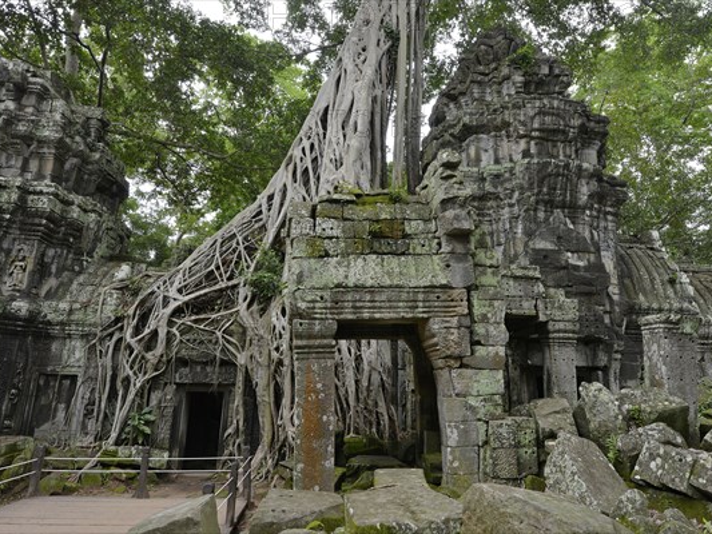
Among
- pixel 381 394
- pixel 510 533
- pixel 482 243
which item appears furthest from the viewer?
pixel 381 394

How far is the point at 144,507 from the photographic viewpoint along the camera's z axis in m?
5.35

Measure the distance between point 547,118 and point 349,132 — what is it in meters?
3.73

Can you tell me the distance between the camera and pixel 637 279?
10.3m

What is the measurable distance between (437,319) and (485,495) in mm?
1940

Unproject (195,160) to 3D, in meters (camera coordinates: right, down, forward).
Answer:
(-4.64, -3.08, 15.14)

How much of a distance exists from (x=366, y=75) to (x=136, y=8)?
18.6ft

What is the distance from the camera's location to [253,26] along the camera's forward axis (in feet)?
41.9

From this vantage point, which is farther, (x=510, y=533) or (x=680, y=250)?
(x=680, y=250)

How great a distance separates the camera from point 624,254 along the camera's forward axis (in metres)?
10.9

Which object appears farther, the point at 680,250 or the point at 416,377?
the point at 680,250

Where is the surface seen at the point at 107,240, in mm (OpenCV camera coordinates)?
(-5046, -530, 10671)

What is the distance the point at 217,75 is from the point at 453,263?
33.0 feet

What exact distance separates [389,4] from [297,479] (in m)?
8.98

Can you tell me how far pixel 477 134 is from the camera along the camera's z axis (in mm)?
9703

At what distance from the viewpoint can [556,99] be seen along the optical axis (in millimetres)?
9430

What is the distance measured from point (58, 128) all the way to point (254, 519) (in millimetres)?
9192

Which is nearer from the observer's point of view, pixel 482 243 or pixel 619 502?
pixel 619 502

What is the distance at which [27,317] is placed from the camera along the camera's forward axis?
8.55 metres

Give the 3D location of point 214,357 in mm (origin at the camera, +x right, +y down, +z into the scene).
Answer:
(-2281, 1456, 8415)

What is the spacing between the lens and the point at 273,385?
6.94m

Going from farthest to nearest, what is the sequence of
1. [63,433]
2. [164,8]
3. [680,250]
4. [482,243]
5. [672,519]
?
[680,250], [164,8], [63,433], [482,243], [672,519]

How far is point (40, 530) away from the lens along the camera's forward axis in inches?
169
